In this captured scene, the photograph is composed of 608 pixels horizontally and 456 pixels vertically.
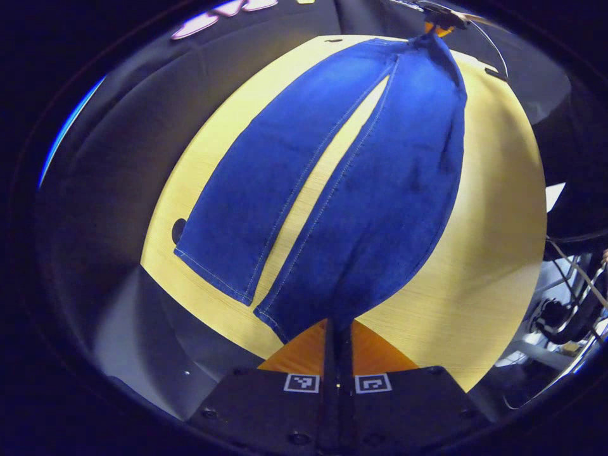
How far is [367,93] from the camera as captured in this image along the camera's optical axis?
0.737 ft

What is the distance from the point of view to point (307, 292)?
0.626 feet

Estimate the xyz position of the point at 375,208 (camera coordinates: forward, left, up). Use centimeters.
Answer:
(19.8, -7.3, 2.4)

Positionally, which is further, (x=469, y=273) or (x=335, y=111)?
(x=335, y=111)

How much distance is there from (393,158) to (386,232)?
0.098 meters

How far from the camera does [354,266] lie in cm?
18.0

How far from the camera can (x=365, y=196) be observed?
204 millimetres

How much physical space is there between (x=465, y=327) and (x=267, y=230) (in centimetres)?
26.0

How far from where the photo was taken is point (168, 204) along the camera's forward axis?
0.306 m

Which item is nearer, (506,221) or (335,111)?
(506,221)

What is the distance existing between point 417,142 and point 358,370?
0.251 meters

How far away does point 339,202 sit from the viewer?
20.9cm

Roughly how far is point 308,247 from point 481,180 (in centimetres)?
21.9

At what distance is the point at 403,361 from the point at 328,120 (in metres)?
0.290

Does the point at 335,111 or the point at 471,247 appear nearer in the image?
the point at 471,247

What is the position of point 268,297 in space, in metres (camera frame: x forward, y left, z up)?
(0.205, 0.040, -0.085)

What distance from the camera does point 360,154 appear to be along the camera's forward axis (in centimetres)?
21.3

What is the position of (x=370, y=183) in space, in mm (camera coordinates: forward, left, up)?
(205, -70, 55)

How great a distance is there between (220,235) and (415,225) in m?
0.235

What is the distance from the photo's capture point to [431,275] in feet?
0.528

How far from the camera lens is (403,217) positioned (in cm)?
18.4
